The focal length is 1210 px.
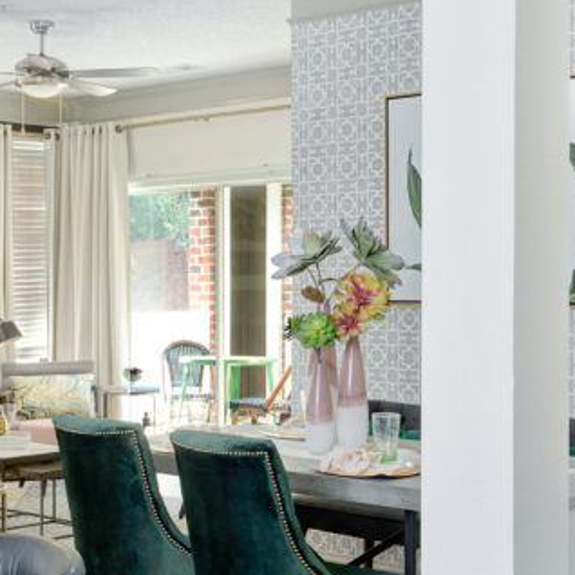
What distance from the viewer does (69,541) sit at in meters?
5.96

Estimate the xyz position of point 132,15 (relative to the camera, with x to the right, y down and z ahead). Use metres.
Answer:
(-0.77, -1.36, 6.03)

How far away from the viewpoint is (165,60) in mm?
7313

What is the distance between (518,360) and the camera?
2.17 metres

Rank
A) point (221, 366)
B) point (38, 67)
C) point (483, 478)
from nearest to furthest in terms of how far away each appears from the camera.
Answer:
1. point (483, 478)
2. point (38, 67)
3. point (221, 366)

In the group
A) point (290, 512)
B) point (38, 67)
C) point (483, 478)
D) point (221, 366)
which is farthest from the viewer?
point (221, 366)

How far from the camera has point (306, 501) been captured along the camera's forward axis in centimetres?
416

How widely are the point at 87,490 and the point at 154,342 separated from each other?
16.9 feet

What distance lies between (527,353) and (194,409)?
6259 millimetres

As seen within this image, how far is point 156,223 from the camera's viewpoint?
860 cm

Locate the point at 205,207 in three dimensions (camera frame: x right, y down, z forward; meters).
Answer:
(-0.57, -0.56, 8.35)

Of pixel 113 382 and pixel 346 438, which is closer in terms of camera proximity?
pixel 346 438

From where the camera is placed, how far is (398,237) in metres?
5.05

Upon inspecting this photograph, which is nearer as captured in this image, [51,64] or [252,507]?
[252,507]

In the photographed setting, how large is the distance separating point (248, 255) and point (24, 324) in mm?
1761

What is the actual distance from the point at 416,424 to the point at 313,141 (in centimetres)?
138

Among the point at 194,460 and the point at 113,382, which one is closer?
the point at 194,460

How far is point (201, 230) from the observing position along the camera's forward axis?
27.4 ft

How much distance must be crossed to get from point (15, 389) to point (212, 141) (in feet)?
6.84

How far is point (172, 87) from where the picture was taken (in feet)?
27.0

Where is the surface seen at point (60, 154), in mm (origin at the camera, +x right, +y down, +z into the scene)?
(-1651, -965, 8754)

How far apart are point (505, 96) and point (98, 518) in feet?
6.09

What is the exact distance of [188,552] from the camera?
11.2ft
